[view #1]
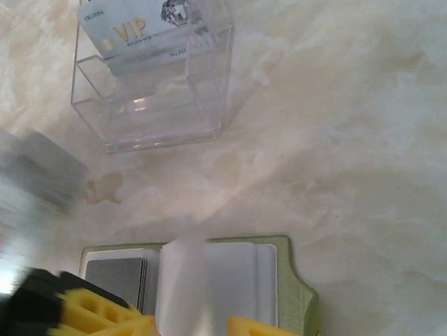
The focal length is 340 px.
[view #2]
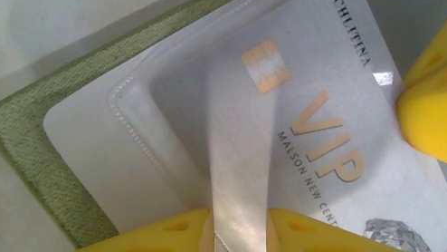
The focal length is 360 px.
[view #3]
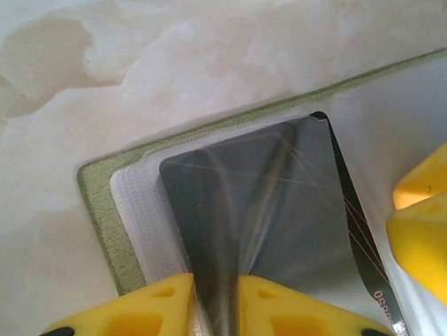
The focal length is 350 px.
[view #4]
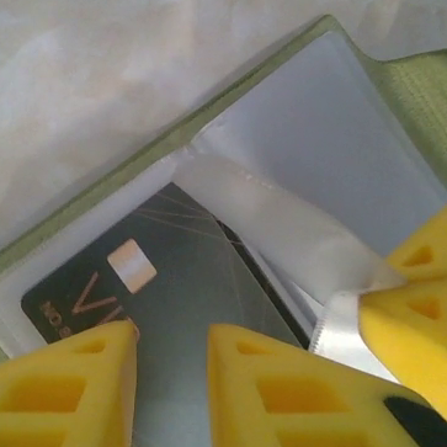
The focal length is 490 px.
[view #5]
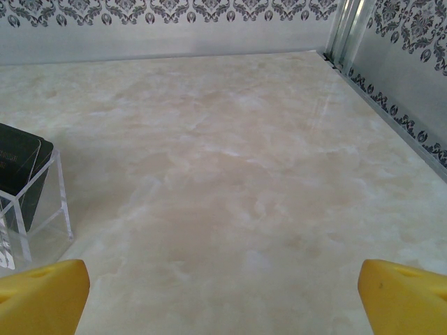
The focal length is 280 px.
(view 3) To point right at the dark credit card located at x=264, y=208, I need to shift 0.015 m to the right and 0.012 m up.
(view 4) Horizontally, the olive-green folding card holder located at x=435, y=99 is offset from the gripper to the right.
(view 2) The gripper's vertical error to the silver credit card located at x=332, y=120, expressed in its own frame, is 0.026 m up.
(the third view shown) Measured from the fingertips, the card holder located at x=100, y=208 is 0.041 m away.
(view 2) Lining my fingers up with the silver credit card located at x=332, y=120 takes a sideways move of 0.024 m to the right.
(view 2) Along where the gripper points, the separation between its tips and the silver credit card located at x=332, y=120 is 0.010 m.
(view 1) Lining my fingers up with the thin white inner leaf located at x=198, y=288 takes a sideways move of 0.005 m to the right.
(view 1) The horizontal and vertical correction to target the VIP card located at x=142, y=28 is 0.033 m to the left and 0.081 m up.
